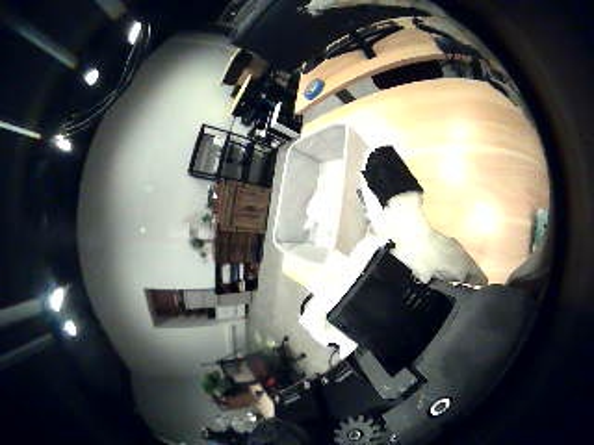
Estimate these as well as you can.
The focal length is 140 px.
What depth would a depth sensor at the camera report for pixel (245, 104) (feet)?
6.4 feet.
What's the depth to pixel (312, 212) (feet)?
1.4 feet.
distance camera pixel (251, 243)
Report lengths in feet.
8.1 feet.
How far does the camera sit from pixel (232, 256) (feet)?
7.4 feet.
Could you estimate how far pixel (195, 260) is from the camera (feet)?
6.7 feet.
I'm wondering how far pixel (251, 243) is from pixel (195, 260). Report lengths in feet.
3.4 feet.
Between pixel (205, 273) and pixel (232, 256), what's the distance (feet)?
2.1 feet.
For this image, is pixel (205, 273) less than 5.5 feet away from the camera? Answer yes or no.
No.
